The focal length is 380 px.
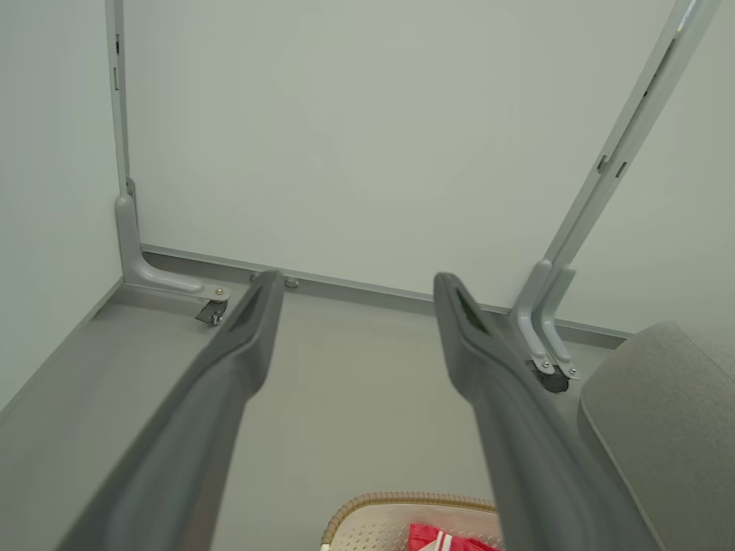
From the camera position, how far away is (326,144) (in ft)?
2.419

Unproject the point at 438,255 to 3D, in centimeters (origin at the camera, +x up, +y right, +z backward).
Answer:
(4.9, 16.9, -89.8)

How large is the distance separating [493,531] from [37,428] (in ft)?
2.188

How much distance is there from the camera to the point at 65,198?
49.7 cm

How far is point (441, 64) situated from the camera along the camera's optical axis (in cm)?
67.4

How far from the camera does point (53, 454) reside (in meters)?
0.510

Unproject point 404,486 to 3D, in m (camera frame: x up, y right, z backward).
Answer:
(-0.342, 0.060, -0.618)

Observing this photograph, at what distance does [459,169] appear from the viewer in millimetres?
787

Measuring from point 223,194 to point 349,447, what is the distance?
55.6 centimetres

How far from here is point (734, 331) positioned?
585mm

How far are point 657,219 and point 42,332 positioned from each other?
1.214 m

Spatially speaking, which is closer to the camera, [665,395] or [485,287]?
[665,395]

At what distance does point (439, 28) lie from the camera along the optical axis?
64.2cm

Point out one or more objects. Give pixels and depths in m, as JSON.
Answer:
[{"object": "partition posts", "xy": [624, 144], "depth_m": 0.782}]

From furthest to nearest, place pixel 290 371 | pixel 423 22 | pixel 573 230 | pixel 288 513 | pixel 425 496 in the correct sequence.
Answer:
pixel 573 230 → pixel 290 371 → pixel 423 22 → pixel 288 513 → pixel 425 496

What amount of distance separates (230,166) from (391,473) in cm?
64.8

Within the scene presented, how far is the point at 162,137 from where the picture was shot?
2.304 feet

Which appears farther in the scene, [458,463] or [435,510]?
[458,463]
